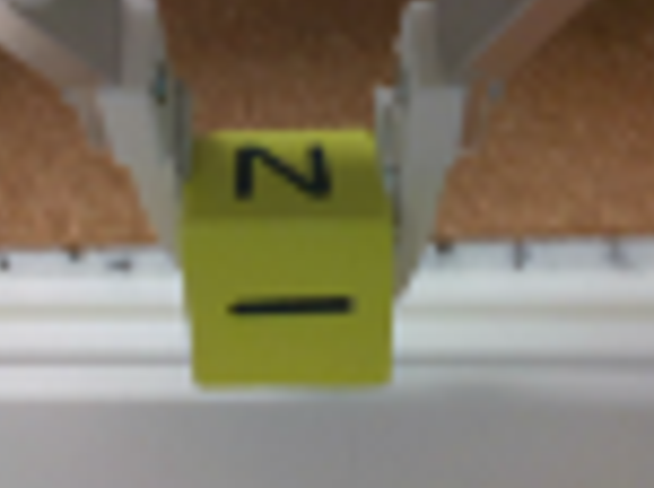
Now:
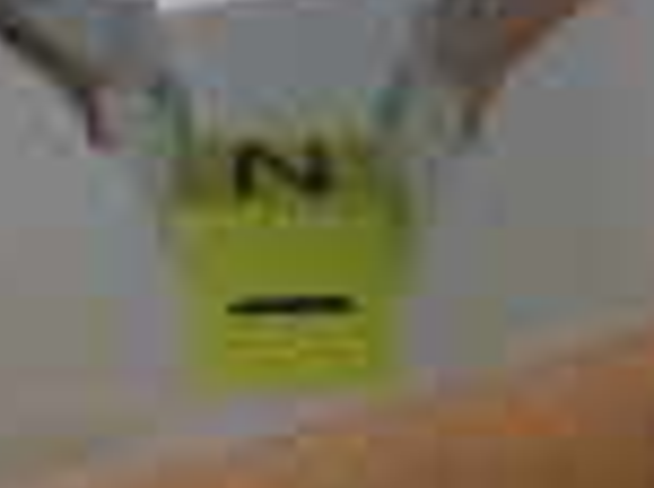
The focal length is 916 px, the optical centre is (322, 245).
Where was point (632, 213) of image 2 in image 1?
out of view
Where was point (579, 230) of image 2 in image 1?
out of view
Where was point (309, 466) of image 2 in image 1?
out of view
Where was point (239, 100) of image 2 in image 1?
out of view
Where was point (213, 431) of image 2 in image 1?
out of view
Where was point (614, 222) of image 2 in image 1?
out of view
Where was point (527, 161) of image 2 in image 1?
out of view
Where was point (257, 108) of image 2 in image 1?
out of view
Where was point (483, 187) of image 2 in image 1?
out of view
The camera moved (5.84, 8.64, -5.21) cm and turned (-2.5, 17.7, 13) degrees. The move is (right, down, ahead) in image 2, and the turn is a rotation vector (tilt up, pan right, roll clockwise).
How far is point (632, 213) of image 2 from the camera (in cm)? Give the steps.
Match in image 1: out of view, so can't triangulate
Depth ≈ 40.8 cm
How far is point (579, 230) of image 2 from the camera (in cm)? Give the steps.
Match in image 1: out of view, so can't triangulate
Depth ≈ 40.6 cm
